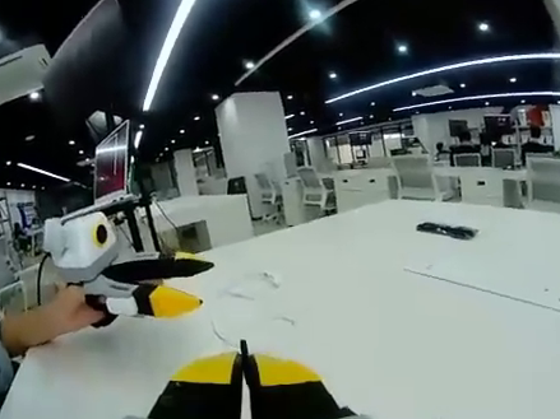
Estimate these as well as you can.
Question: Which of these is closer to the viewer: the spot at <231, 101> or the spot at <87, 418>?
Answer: the spot at <87, 418>

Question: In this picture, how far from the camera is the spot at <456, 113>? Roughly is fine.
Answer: 16 ft

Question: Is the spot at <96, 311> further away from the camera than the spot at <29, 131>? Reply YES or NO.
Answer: NO

